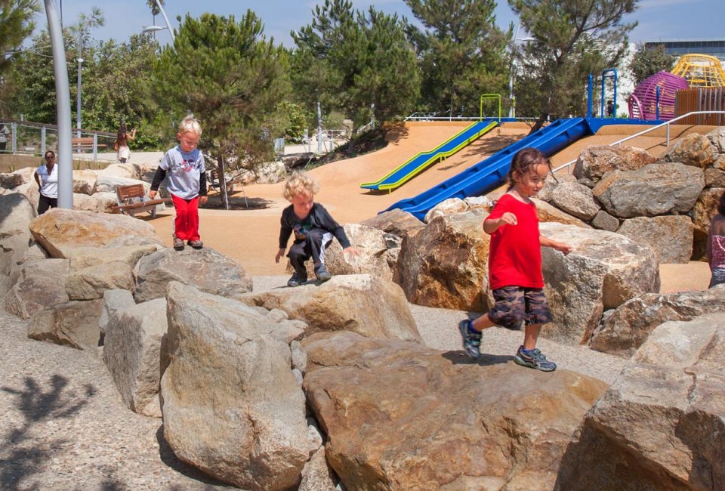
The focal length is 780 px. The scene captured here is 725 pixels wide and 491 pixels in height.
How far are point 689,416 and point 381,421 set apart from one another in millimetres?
1723

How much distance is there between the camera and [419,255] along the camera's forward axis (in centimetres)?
773

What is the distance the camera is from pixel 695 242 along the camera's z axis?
38.5 feet

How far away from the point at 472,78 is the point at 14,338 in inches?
1084

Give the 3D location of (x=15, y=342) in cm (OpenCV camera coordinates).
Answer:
(-282, 79, 631)

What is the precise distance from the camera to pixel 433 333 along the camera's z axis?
668cm

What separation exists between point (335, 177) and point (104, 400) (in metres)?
20.2

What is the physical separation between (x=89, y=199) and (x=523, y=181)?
14542 millimetres

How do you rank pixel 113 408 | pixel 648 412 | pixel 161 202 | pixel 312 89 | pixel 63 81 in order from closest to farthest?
pixel 648 412 < pixel 113 408 < pixel 63 81 < pixel 161 202 < pixel 312 89

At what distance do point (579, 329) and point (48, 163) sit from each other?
8.80 metres

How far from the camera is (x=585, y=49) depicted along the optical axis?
23109 millimetres

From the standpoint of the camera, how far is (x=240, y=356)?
4465mm

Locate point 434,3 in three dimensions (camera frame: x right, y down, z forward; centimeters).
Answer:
(293, -982, 3148)

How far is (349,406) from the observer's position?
14.5 ft

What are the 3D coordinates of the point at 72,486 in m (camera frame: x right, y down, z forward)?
(-1.58, 1.31, 4.22)

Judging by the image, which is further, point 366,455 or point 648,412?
point 366,455

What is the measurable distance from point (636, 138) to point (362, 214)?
647 centimetres

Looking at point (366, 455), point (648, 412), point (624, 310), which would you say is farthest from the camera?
point (624, 310)

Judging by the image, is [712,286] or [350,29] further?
[350,29]

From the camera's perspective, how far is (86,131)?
25.2 m

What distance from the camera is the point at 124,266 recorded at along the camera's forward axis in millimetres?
6770

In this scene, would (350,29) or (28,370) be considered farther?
(350,29)

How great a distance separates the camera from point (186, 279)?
6477mm
